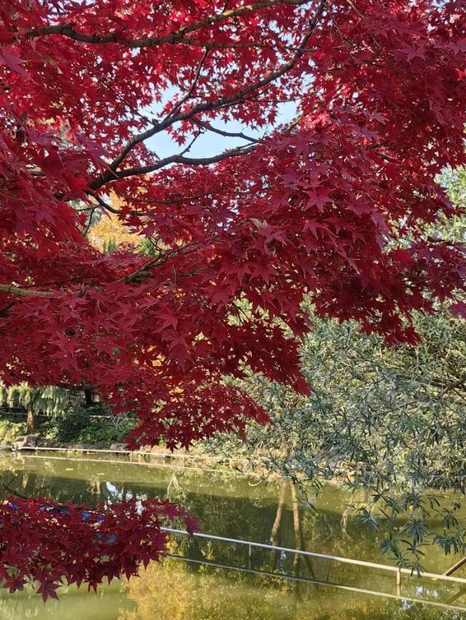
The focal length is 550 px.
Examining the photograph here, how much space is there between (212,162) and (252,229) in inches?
51.7

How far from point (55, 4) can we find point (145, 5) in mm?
423

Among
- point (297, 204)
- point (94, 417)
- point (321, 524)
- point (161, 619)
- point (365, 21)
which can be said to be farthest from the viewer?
point (94, 417)

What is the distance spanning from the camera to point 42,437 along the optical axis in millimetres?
15186

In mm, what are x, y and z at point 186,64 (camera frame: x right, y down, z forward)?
(-285, -1508, 3441)

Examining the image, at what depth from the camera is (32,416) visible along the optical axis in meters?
15.5

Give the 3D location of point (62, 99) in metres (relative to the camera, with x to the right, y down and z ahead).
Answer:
(-0.91, -1.13, 3.01)

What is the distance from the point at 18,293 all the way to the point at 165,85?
7.30 feet

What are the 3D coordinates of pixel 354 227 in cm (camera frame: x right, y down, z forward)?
(43, -29, 194)

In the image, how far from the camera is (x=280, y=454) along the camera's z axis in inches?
297

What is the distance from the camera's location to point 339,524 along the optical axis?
28.7 feet

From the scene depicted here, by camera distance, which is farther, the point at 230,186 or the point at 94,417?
the point at 94,417

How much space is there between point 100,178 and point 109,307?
4.17 feet

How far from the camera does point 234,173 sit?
3.40 metres

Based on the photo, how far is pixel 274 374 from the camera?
303 cm

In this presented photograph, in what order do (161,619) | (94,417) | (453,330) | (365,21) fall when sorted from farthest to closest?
(94,417) > (161,619) > (453,330) > (365,21)

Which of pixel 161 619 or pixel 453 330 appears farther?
pixel 161 619

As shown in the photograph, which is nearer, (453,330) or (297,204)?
(297,204)

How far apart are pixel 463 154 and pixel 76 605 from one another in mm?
5467

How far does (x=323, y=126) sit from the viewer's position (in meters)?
2.83

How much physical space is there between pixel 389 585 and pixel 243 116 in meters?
5.36

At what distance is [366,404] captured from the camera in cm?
412

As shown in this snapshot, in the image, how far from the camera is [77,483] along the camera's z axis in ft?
36.2
